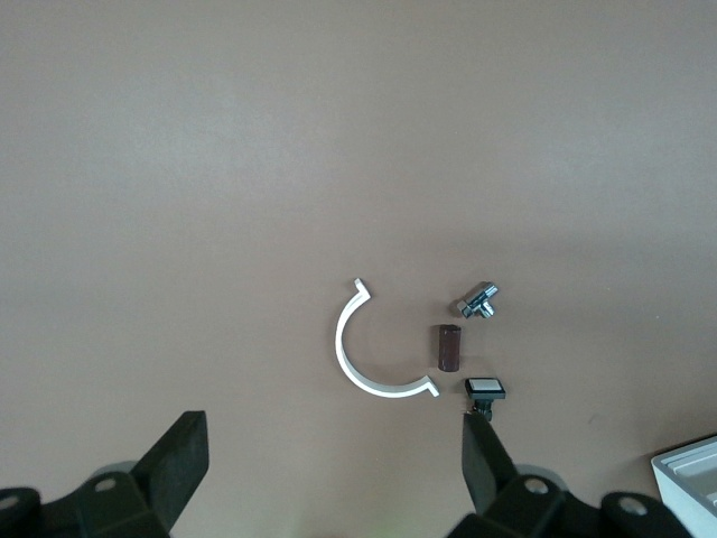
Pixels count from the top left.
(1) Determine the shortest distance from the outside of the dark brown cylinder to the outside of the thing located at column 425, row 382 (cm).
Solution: 2.1 cm
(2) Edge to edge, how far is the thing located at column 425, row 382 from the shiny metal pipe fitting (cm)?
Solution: 9.5 cm
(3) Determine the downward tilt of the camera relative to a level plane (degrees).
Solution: 80 degrees
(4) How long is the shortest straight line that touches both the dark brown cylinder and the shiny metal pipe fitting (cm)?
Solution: 1.7 cm
